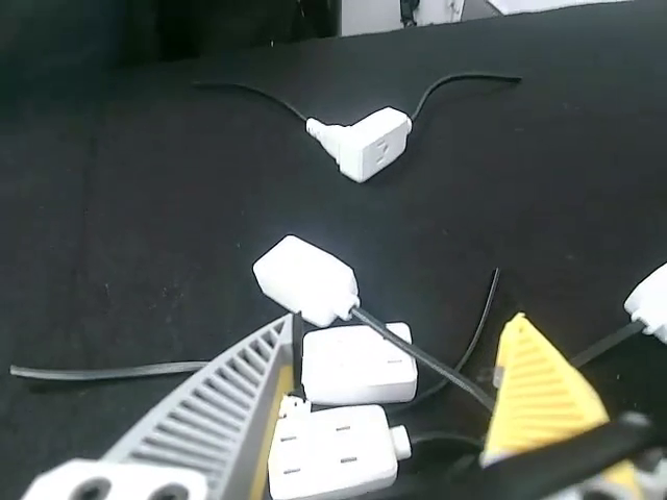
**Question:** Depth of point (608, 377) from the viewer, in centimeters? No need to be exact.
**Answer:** 22 centimeters

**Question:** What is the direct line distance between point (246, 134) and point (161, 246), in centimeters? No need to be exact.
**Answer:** 11 centimeters

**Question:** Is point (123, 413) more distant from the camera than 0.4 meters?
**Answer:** No

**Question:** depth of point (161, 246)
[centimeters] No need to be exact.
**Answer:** 27 centimeters

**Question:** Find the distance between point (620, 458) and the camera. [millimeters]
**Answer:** 71 millimeters

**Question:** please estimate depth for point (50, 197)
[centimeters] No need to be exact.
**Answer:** 30 centimeters

